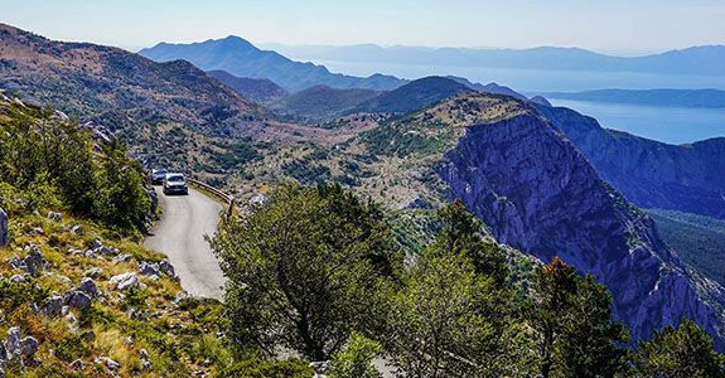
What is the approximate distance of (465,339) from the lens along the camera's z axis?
18929 mm

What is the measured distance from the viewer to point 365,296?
77.2 feet

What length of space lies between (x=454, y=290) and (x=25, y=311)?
13.5m

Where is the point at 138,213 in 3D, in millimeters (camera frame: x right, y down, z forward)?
(-17941, 2168, 45543)

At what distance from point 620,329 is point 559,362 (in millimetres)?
4757

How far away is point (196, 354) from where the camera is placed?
19572 mm

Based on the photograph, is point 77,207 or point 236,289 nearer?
point 236,289

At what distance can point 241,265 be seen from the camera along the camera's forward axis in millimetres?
22807

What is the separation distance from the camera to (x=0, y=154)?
34803 millimetres

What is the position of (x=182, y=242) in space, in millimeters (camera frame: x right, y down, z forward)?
(-13933, 4337, 43657)

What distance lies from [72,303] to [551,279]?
93.4 ft

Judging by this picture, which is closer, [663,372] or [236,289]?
[236,289]

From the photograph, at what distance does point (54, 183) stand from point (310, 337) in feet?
80.0

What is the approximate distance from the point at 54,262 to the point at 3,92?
187 feet

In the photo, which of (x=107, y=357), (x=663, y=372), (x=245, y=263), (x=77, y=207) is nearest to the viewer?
(x=107, y=357)

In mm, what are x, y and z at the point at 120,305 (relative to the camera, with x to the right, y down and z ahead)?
(-9718, 4787, 22495)

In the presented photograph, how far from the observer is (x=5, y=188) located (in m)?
30.0

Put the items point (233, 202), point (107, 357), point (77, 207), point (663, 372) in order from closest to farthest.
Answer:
point (107, 357) < point (663, 372) < point (77, 207) < point (233, 202)

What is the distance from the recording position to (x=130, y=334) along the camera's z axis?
1924 centimetres

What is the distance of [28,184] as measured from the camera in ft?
117

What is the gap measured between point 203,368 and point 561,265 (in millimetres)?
25963

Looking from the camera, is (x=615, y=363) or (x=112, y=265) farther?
(x=615, y=363)

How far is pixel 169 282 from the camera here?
28.4 meters
